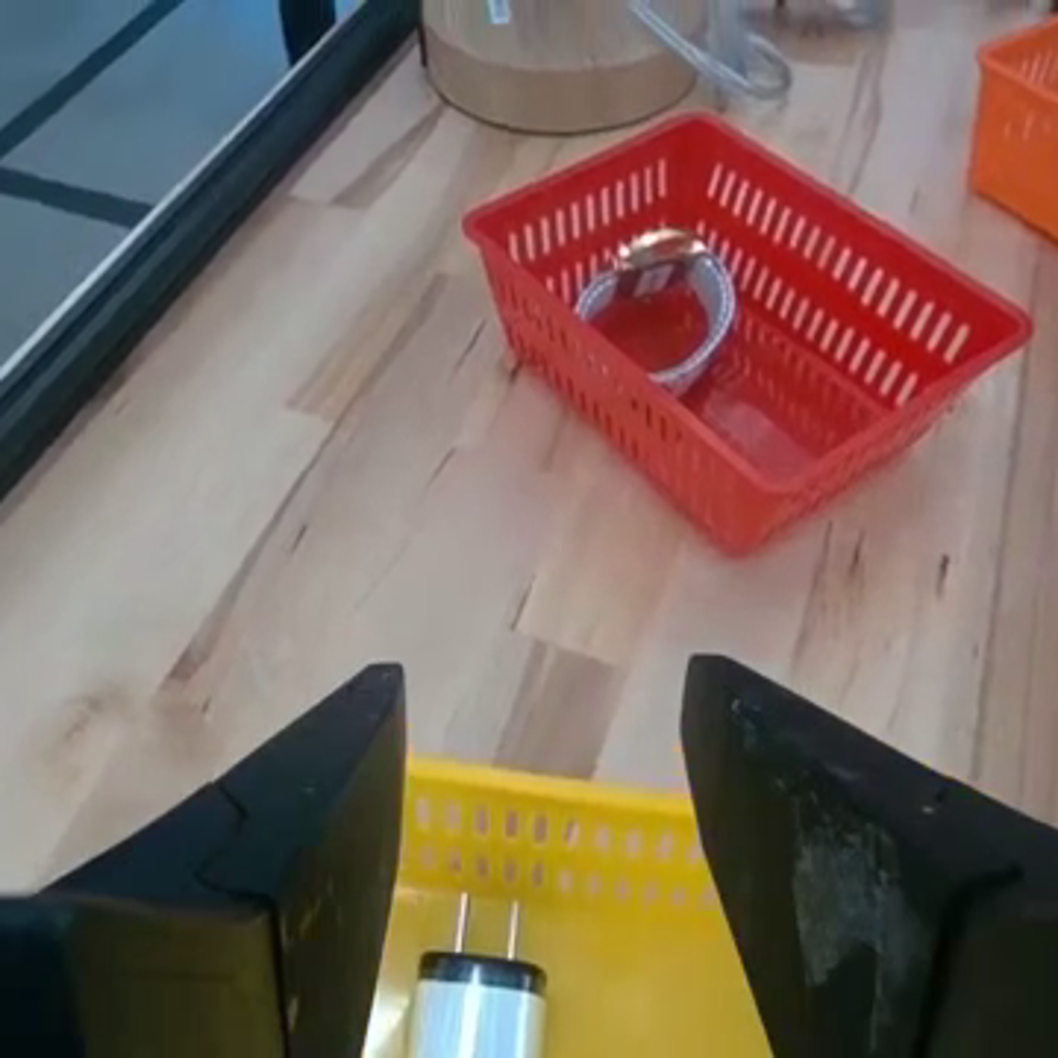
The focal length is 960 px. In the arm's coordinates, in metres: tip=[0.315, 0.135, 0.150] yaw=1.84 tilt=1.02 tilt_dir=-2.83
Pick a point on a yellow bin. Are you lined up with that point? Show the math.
Yellow bin: pixel (568, 847)
Where the gripper would land, going straight down: (557, 1014)
Offset right in the picture ≈ 0.004 m
Offset up in the picture ≈ 0.029 m
Picture right, in the arm's axes = (cos(yaw), sin(yaw)) = (cos(1.84), sin(1.84)) = (-0.266, 0.964)
Picture up, in the arm's axes = (-sin(yaw), cos(yaw)) = (-0.964, -0.266)
Move = offset right · picture right + offset up · picture up = 0.004 · (-0.266, 0.964) + 0.029 · (-0.964, -0.266) = (-0.029, -0.004) m
New position = tip + move = (0.315, 0.135) + (-0.029, -0.004) = (0.286, 0.131) m
Distance to move = √((-0.029)² + (-0.004)²) = 0.029 m
Lined up (within 0.02 m)? 0.029 ≥ 0.02, so no
